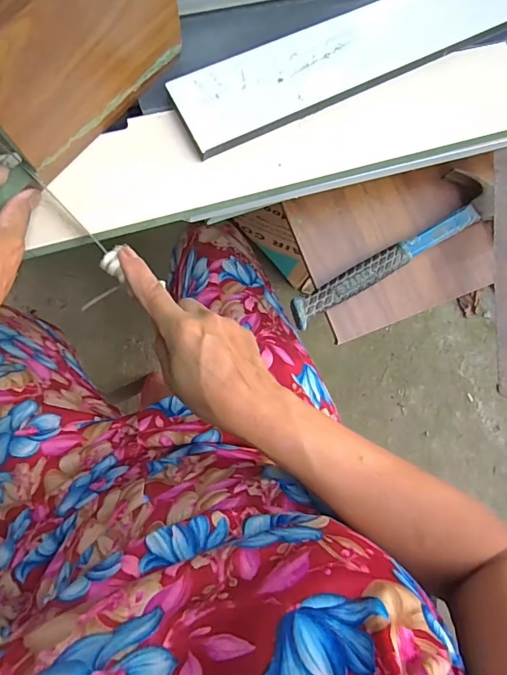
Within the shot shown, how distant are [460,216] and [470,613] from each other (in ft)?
1.21

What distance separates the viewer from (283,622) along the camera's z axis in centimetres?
22.5

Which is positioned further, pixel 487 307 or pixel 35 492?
pixel 487 307

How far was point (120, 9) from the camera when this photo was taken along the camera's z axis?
11.42 inches

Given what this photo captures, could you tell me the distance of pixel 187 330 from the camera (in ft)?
1.07

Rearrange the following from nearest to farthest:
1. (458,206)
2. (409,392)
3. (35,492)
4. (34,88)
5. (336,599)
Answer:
(336,599) < (34,88) < (35,492) < (458,206) < (409,392)

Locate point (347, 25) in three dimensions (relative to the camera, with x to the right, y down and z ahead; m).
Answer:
(0.086, -0.286, 0.387)

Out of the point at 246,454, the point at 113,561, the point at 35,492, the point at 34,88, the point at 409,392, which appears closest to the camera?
the point at 34,88

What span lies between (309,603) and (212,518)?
10.9 cm

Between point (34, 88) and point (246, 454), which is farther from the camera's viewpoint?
point (246, 454)

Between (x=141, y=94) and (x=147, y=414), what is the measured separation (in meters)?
0.30

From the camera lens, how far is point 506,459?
3.569 ft

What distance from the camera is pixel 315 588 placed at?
9.35 inches

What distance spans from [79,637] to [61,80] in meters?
0.34

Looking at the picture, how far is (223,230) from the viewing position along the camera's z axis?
568 mm

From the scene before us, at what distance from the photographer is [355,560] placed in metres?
0.26

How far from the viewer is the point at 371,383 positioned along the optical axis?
3.436 ft

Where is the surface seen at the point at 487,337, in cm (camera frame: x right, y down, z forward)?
(58.3, -0.2, 108.4)

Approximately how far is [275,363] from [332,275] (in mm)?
111

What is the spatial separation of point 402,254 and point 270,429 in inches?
9.98

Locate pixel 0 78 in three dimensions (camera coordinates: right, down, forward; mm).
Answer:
(-148, -152, 257)

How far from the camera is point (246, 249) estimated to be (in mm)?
572

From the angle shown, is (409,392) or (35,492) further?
(409,392)
